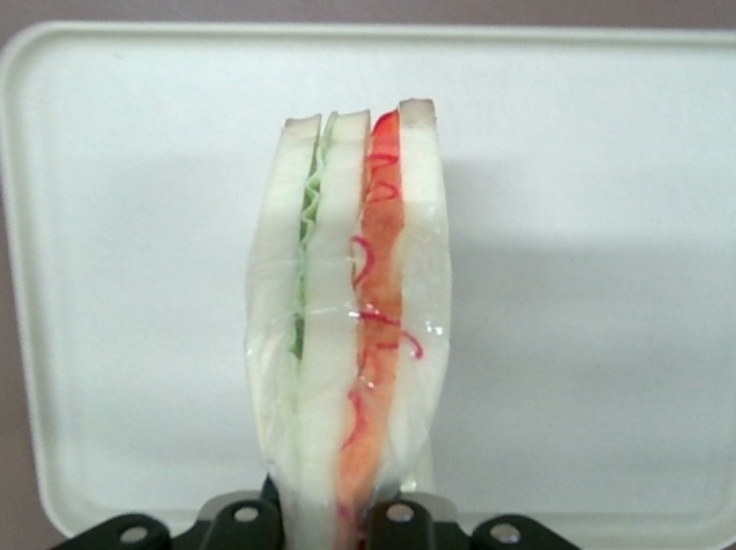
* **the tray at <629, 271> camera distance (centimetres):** 30.8
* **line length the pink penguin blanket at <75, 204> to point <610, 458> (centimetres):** No pink penguin blanket in this image
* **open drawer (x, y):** Can't see any open drawer
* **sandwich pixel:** <350, 304>
